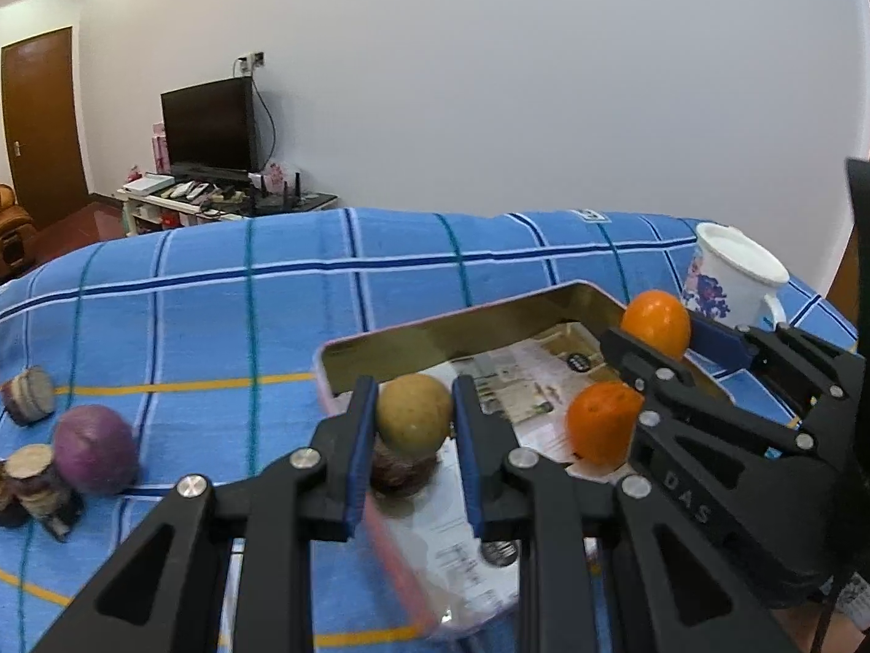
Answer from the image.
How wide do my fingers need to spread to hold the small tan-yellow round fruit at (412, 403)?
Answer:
2.2cm
